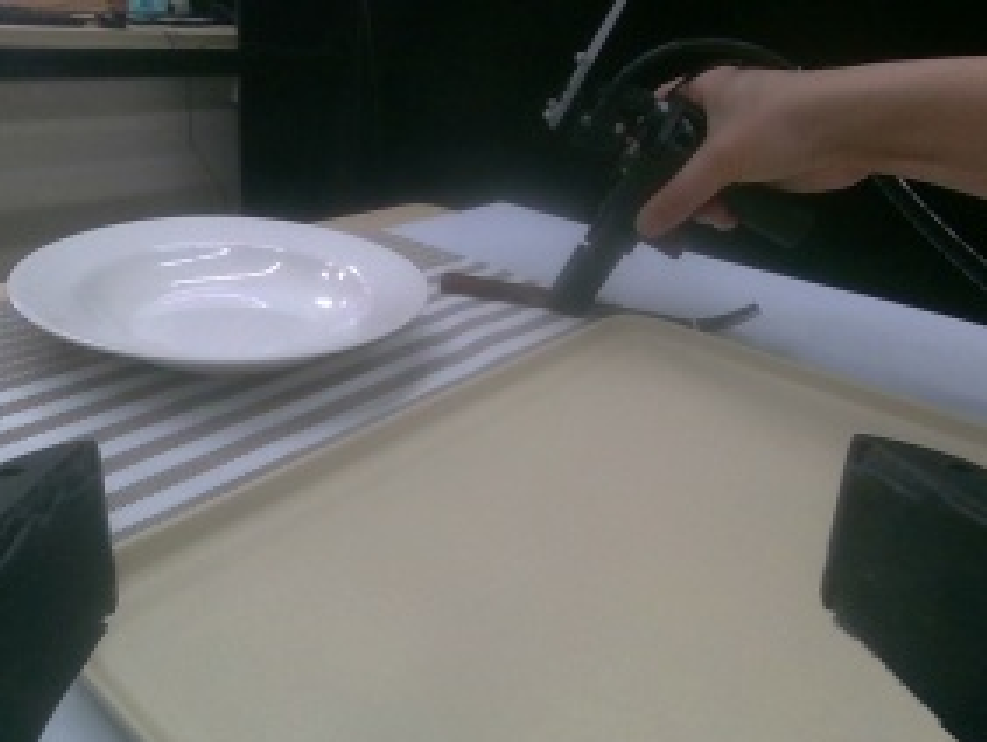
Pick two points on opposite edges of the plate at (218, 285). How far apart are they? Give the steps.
Physical size ~ 20.5 cm
Opposite edges: (8, 294), (428, 294)
Size in pixels = 428 - 8 = 420 px
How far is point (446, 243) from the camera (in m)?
0.61
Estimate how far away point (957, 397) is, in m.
0.42
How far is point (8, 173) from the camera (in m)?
1.48
